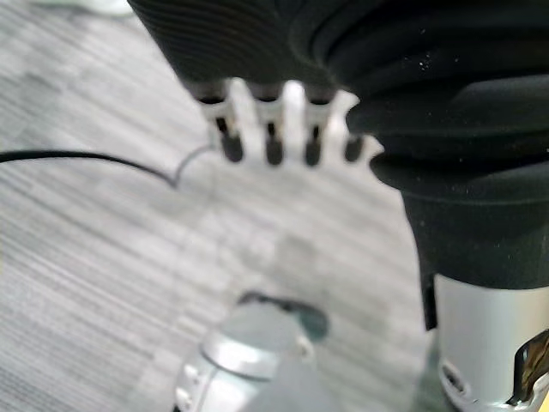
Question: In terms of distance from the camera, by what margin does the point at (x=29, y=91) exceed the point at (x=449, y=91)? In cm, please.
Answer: 45.7 cm

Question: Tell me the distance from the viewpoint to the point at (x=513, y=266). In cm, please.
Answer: 6.1 cm

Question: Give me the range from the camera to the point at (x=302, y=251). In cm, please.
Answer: 53.8 cm

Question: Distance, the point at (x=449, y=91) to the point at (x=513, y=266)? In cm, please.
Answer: 4.4 cm

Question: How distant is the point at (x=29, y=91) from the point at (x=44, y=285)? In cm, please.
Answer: 38.1 cm

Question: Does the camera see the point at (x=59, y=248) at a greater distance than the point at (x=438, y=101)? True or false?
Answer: True

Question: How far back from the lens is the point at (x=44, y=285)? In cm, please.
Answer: 44.1 cm

